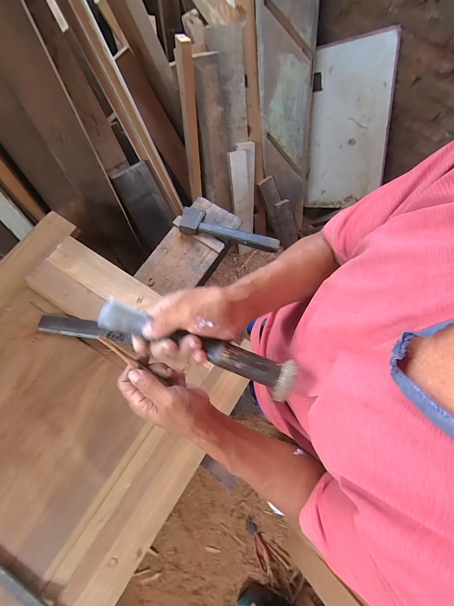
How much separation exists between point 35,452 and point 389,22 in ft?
6.058

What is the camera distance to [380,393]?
229 millimetres

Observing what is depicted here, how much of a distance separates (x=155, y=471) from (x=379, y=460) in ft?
2.047

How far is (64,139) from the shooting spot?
798mm

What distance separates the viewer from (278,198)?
1.388 metres

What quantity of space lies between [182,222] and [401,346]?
80.8cm

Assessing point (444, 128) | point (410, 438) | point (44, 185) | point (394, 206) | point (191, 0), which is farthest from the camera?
point (444, 128)

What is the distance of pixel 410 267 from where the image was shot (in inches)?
9.11

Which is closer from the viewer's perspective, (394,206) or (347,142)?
(394,206)

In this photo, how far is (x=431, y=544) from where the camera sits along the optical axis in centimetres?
18.1

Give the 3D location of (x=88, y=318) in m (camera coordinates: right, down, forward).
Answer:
(-0.392, 0.043, 0.775)

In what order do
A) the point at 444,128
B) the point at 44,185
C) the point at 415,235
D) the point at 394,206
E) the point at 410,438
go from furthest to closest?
the point at 444,128 > the point at 44,185 > the point at 394,206 > the point at 415,235 > the point at 410,438

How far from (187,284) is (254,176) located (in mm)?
732

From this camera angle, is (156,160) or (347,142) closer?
(156,160)

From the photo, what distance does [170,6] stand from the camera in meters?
0.944

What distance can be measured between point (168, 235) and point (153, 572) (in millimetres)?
1415

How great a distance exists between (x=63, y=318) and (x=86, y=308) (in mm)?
67

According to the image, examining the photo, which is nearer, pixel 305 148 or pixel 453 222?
pixel 453 222

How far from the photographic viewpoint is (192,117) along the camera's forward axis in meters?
0.995

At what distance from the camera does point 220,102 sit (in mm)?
1057

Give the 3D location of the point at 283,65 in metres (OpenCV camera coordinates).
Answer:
(0.217, -0.910, 1.048)

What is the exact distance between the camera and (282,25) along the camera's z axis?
0.940 m

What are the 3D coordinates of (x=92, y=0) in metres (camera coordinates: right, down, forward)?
(-0.450, -1.012, 0.918)
